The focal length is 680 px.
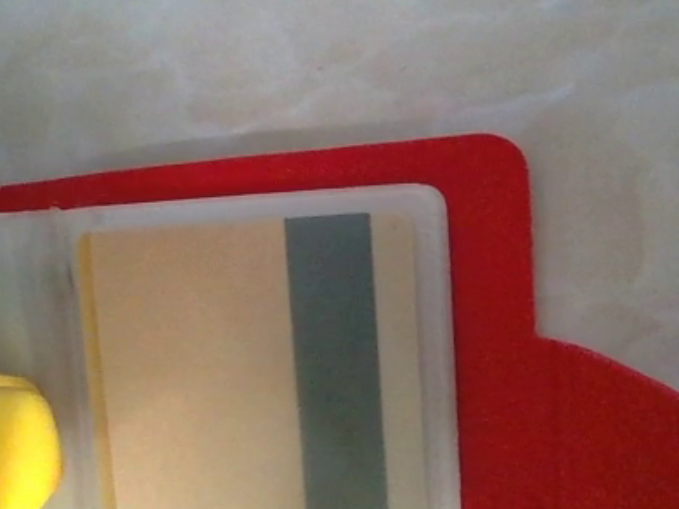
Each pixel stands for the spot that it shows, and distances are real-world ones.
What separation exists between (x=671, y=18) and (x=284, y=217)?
5.9 centimetres

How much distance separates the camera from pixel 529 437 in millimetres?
95

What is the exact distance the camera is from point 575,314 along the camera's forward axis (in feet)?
0.314

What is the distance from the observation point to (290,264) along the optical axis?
10.2 centimetres

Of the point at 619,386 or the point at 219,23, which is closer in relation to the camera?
the point at 619,386

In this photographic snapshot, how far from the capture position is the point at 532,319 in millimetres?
96

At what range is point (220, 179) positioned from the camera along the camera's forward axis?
0.361 ft

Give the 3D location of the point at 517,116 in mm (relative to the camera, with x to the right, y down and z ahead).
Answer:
(25, -19, 98)

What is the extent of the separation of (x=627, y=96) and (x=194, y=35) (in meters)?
0.068

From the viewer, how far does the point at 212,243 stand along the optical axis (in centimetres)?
10.6

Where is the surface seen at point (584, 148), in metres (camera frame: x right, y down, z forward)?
(0.034, -0.015, 0.095)

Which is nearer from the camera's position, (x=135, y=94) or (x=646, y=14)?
(x=646, y=14)

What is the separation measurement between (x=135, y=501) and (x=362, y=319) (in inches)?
1.93

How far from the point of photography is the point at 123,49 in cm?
11.9

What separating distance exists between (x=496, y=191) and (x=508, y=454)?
3.8 centimetres

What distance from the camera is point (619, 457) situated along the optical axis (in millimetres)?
91

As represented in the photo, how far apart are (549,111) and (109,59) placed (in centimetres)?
7.4

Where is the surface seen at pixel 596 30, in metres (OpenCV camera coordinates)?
(0.035, -0.031, 0.094)

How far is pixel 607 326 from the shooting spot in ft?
0.309

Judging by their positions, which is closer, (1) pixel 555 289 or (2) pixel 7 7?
(1) pixel 555 289

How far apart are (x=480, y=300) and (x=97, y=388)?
6.3 centimetres
